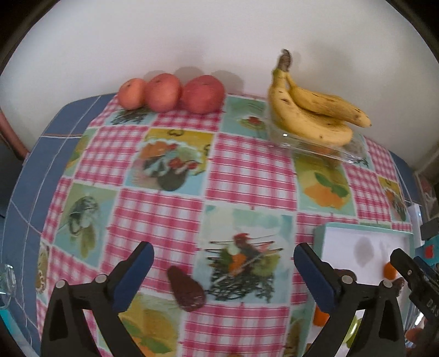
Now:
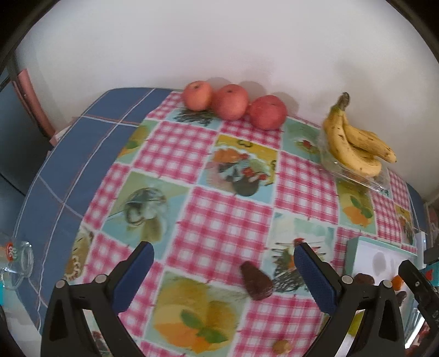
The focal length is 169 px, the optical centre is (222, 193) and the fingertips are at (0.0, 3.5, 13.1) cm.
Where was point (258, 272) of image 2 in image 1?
[187, 278]
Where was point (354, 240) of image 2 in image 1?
[322, 227]
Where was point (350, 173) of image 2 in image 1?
[309, 145]
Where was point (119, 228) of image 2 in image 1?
[65, 239]
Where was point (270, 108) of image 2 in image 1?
[200, 88]
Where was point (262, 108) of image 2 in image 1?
[192, 90]
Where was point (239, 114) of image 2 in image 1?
[170, 102]
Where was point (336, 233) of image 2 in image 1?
[295, 221]
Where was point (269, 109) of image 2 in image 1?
[198, 90]
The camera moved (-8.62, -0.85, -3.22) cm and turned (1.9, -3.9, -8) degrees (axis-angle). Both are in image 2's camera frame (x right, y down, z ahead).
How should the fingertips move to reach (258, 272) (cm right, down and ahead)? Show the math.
Same point in image 1: (187, 278)
Lens distortion: too large to triangulate
Depth ≈ 18.4 cm
Right of the camera ≈ 4.4 cm
Down from the camera ≈ 9.5 cm
Offset = (right, down, depth) − fingertips = (4.4, 9.5, 18.4) − (0.0, 3.5, 13.1) = (4.4, 6.0, 5.3) cm
If I closed now, would that point be between the fingertips? no
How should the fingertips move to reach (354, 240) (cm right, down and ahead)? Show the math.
Same point in image 1: (322, 227)
Lens distortion: too large to triangulate
Depth ≈ 20.1 cm
Right of the camera ≈ 21.2 cm
Down from the camera ≈ 7.5 cm
Offset = (right, down, depth) − fingertips = (21.2, 7.5, 20.1) − (0.0, 3.5, 13.1) = (21.2, 4.0, 7.0) cm
If I closed now, would that point be between the fingertips? no
